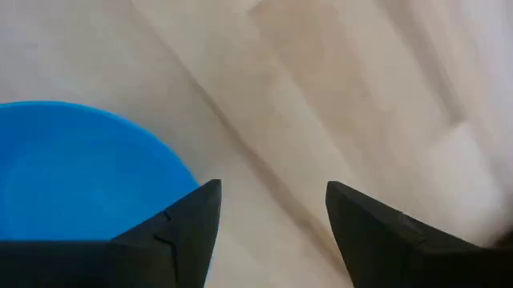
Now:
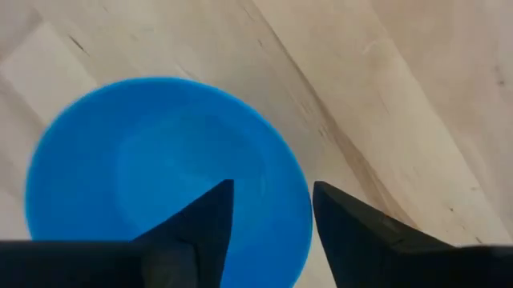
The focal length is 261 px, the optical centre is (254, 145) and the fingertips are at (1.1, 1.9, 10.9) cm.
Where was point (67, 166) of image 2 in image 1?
out of view
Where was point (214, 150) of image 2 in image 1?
[118, 170]
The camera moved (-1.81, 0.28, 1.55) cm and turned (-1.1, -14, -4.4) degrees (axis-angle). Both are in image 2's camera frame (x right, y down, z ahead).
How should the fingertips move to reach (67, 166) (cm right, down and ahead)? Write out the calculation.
Match in image 1: out of view, so can't triangulate
Estimated depth ≈ 11.8 cm
Right of the camera ≈ -8.6 cm
Down from the camera ≈ 0.9 cm
Offset = (right, down, depth) - fingertips = (-8.6, 0.9, 11.8) - (1.1, 1.9, 10.9) = (-9.7, -1.0, 0.9) cm
Would the fingertips close on that exact spot? no
